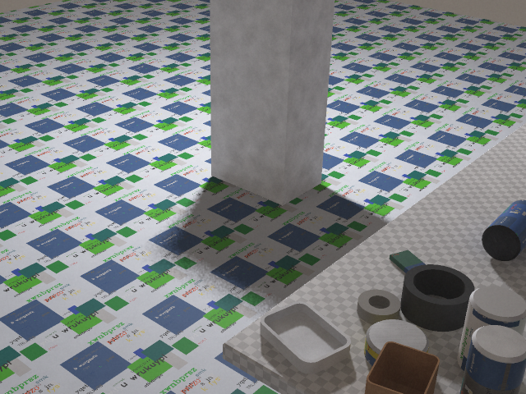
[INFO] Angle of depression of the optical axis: 29 deg
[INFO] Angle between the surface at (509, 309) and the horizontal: 0 deg
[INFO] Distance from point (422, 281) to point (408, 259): 89 millimeters
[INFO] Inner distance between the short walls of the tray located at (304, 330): 110 millimeters
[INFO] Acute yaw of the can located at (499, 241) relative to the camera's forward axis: 37 deg
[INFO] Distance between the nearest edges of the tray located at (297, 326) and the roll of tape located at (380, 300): 60 millimeters
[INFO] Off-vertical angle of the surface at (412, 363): 0 deg
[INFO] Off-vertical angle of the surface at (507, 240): 0 deg
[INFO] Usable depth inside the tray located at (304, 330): 15 millimeters
